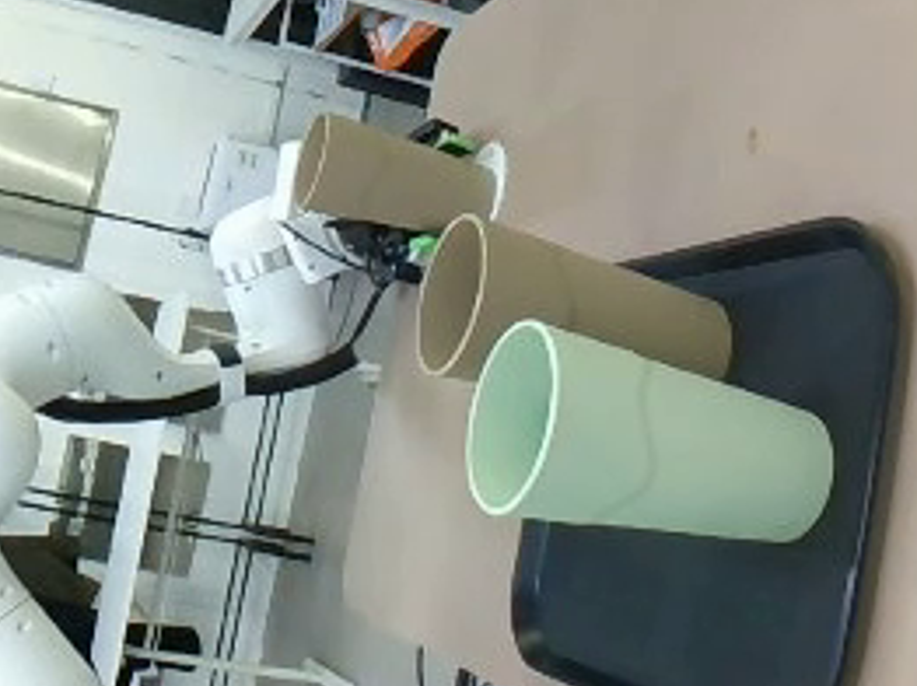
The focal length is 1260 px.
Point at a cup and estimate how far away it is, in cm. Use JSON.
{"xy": [589, 435], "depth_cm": 51.1}
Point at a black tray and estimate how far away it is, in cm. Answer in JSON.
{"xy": [673, 628], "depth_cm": 66.6}
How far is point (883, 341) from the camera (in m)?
0.534
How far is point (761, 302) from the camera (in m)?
0.648
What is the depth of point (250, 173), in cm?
459.5
